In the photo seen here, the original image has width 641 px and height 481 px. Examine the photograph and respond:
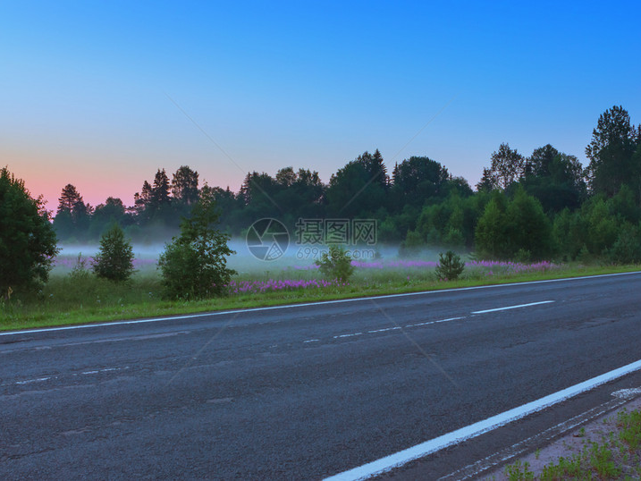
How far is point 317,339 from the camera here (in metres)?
8.10

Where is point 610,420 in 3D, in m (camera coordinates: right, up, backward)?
(2.80, -1.74, -4.59)

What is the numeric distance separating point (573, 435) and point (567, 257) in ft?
175

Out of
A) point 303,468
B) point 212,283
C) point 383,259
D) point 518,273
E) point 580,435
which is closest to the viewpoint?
point 303,468

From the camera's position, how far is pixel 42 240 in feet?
54.1

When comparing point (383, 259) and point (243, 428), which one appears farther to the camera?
point (383, 259)

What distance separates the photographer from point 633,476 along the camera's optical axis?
11.5 ft

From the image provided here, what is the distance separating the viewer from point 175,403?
16.1 ft

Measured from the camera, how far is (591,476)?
3.48 meters

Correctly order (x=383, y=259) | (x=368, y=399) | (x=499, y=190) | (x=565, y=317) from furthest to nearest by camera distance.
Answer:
(x=499, y=190) > (x=383, y=259) > (x=565, y=317) > (x=368, y=399)

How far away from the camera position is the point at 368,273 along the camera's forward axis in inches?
1031

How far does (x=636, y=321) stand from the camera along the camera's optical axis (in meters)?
10.1

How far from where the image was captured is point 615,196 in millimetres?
75119

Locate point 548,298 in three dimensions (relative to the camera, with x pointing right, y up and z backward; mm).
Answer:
(6716, -1704, -13985)

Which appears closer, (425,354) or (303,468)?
(303,468)

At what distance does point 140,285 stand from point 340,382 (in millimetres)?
17689

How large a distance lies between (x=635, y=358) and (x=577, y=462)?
4253mm

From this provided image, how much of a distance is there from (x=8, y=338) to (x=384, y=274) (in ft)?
63.6

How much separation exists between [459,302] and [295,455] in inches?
403

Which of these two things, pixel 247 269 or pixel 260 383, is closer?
pixel 260 383

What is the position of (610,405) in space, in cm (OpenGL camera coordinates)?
(306, -175, -503)

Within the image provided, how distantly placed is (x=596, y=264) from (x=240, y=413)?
138 feet

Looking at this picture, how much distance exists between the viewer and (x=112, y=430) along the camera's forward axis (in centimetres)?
423
